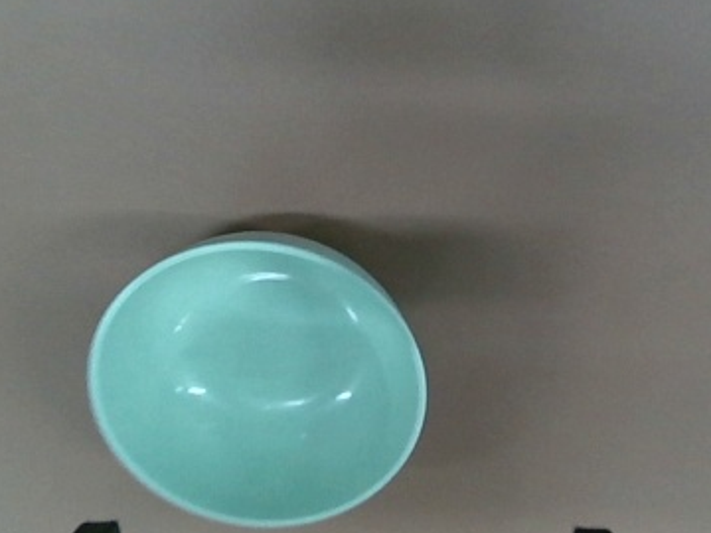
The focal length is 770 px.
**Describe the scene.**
A glossy mint-green bowl sits on a plain grayish-brown surface, seen from above. It looks empty, with bright reflections on its inside and soft shadows beside it. Two small dark tips, likely parts of the gripper, show at the bottom edge.

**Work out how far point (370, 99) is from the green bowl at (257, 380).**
14.0 centimeters

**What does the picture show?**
The picture shows an empty, shiny mint-green bowl on a plain grayish-brown surface.

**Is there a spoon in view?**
No, there is no spoon in view.

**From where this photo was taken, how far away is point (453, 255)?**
33.5 centimeters

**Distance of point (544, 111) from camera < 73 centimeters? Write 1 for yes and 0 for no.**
1

